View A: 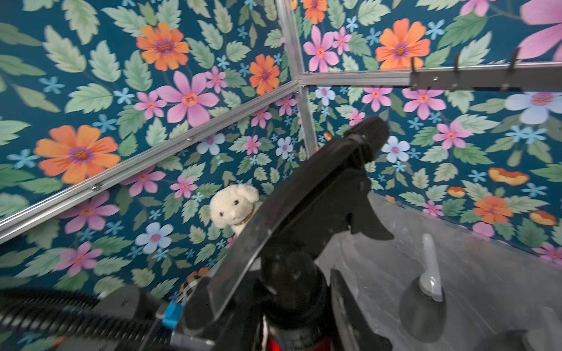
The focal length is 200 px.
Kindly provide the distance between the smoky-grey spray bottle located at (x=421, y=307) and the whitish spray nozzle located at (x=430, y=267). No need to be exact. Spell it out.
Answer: nine centimetres
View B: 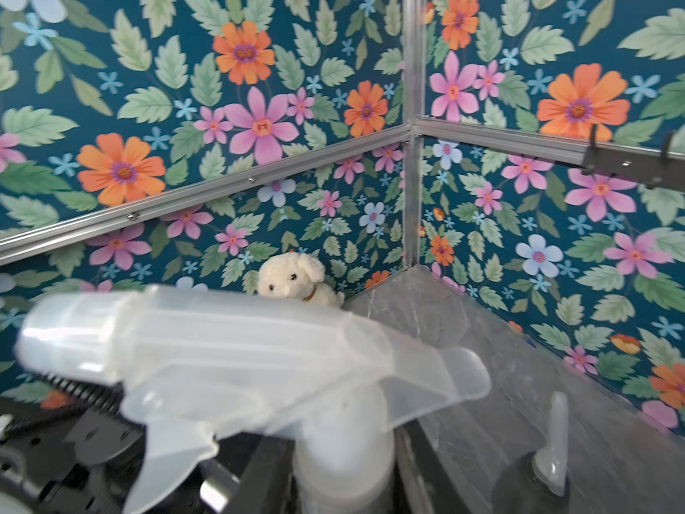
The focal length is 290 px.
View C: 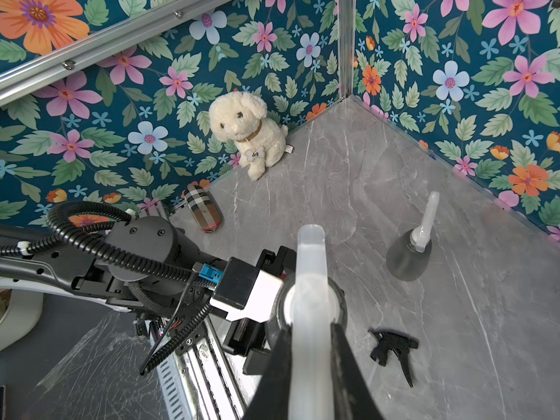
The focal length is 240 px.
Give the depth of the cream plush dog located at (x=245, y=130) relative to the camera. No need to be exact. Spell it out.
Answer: sixty-two centimetres
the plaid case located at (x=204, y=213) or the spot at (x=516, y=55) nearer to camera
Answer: the spot at (x=516, y=55)
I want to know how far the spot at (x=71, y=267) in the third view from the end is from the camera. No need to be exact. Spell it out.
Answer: forty-five centimetres
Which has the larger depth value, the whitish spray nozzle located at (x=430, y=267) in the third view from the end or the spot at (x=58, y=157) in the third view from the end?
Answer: the spot at (x=58, y=157) in the third view from the end
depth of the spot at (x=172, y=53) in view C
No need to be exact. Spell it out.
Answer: fifty-three centimetres
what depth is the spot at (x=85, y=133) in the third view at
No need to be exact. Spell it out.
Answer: fifty-six centimetres
